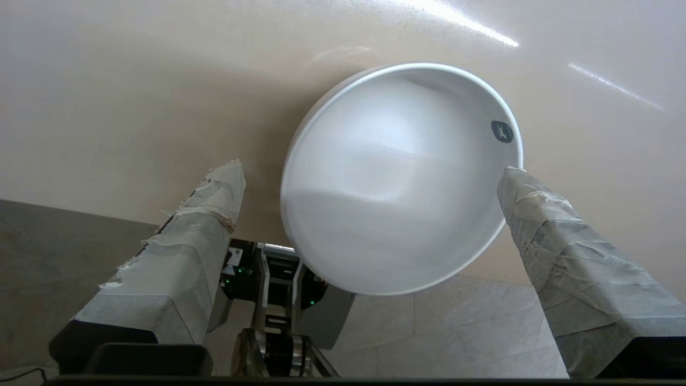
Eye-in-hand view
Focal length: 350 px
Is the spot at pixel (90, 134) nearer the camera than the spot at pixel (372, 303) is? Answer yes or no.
yes

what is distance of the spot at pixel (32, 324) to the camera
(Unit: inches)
roughly 47.6 inches

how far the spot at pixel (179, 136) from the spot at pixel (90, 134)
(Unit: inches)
roughly 1.8 inches

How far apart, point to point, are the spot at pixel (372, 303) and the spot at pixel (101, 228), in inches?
roughly 40.8 inches

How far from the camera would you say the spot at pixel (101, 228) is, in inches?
roughly 44.2 inches

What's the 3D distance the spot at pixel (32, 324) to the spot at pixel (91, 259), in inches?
roughly 13.4 inches

